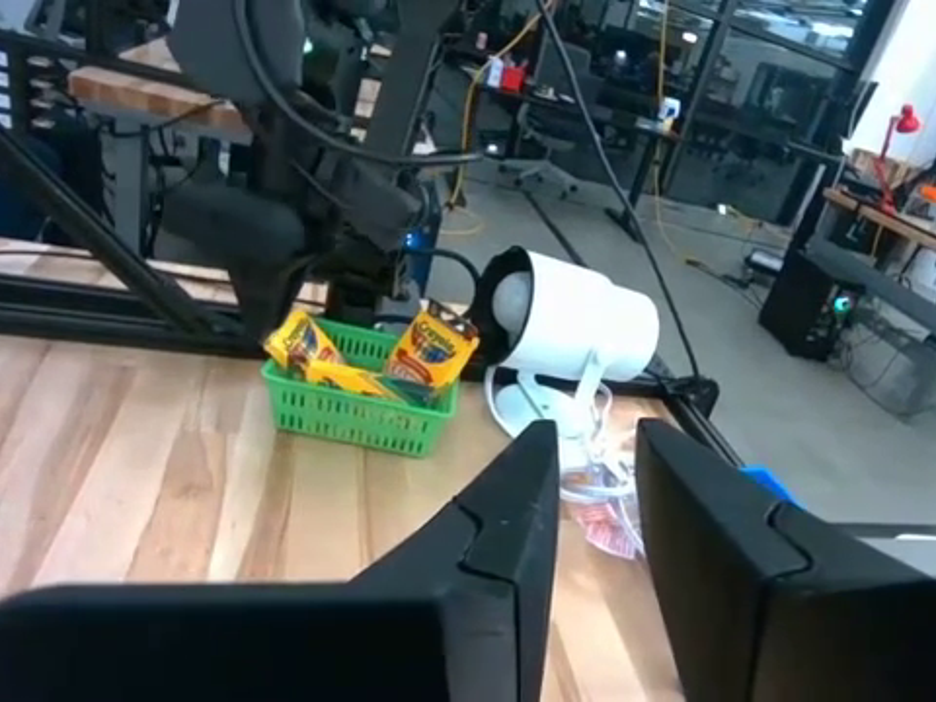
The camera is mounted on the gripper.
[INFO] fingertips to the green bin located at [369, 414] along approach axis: 36.4cm
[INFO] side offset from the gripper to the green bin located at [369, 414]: Left 15.8cm
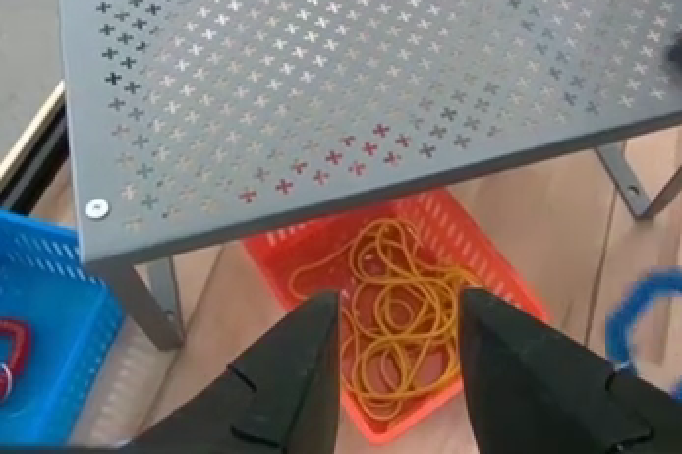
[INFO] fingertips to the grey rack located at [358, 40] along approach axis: 21.3cm
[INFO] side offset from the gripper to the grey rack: Left 0.4cm
